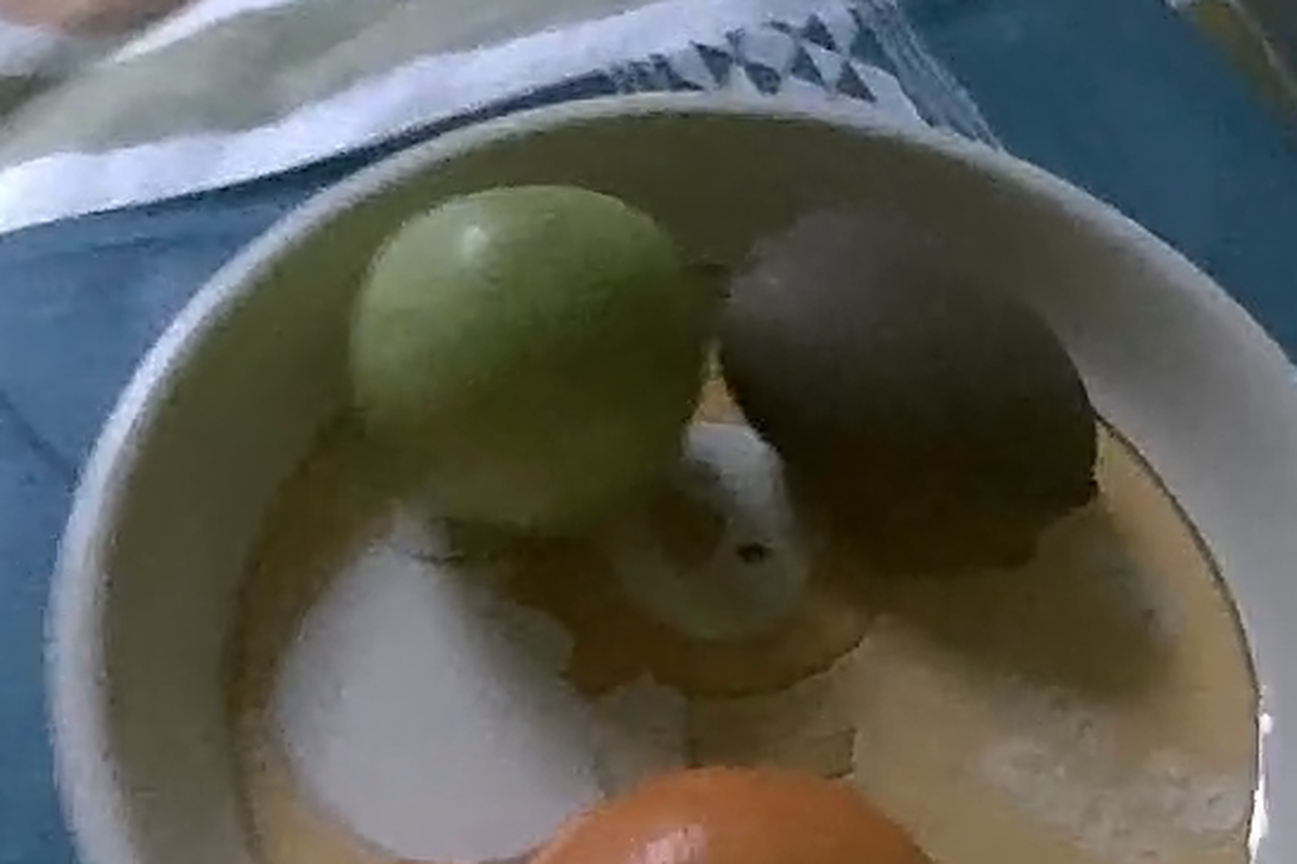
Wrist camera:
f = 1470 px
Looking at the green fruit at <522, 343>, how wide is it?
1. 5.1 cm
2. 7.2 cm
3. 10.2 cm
1

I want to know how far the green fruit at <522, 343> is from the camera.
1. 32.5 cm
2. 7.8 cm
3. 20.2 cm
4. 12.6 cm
3

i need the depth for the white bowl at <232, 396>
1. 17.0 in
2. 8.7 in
2

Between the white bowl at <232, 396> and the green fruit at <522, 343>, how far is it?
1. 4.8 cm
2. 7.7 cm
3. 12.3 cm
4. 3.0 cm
1

